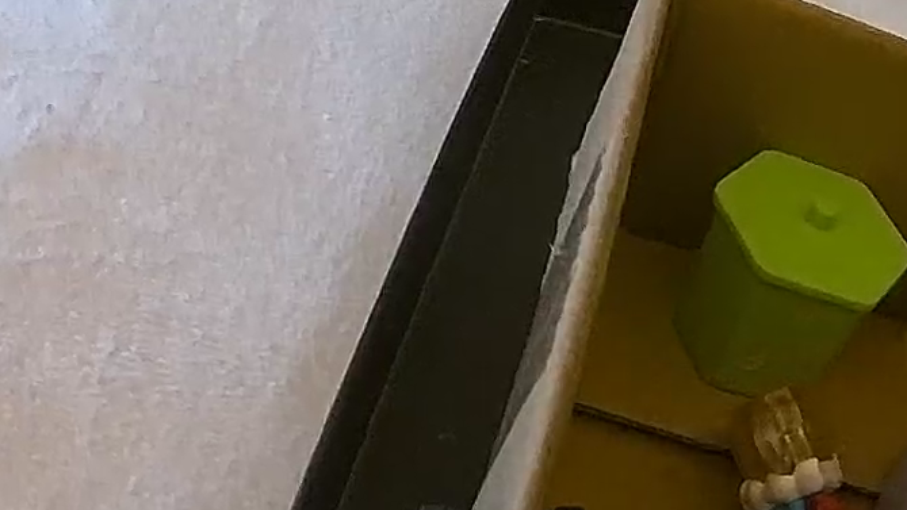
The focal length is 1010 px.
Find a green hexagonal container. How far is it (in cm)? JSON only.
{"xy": [802, 249], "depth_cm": 22.2}
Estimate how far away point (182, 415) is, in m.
0.230
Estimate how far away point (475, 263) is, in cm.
27.0
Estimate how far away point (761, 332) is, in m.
0.228
